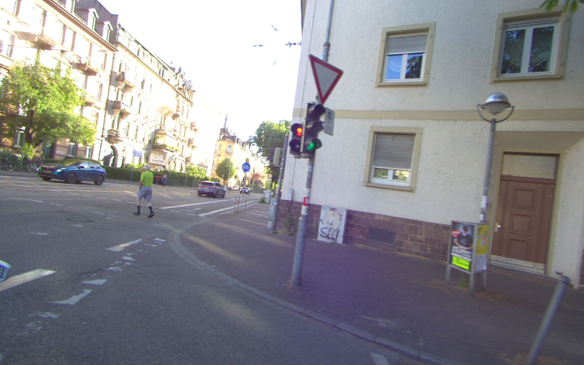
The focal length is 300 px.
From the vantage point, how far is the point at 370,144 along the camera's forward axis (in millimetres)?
9232

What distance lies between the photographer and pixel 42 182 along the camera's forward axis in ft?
62.3

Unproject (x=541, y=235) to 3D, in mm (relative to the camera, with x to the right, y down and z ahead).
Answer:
(6434, 1130, 7794)

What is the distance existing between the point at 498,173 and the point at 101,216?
38.6 ft

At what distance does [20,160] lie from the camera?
23.2m

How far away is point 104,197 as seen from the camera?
49.9ft

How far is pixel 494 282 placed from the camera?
6672mm

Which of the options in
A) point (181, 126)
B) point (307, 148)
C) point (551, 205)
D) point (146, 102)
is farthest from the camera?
point (181, 126)

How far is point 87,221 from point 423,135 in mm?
9712

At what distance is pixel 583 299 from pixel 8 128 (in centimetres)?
3484

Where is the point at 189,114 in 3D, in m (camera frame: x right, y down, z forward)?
(-22.04, -15.50, 63.69)

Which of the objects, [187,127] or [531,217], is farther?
[187,127]

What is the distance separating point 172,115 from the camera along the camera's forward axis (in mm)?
53842

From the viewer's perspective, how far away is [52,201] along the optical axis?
10.4m

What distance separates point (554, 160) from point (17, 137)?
127 ft

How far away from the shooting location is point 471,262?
5552 millimetres

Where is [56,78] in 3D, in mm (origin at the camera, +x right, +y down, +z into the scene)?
(-20675, -9388, 26227)

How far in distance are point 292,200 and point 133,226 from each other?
4.85 meters

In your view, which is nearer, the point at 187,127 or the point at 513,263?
the point at 513,263

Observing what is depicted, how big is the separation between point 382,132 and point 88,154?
39.8m

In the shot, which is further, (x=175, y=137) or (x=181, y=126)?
(x=181, y=126)

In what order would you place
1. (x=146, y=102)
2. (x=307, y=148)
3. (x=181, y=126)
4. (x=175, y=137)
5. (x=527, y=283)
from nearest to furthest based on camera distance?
(x=307, y=148) < (x=527, y=283) < (x=146, y=102) < (x=175, y=137) < (x=181, y=126)

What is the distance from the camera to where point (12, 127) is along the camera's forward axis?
24004 millimetres
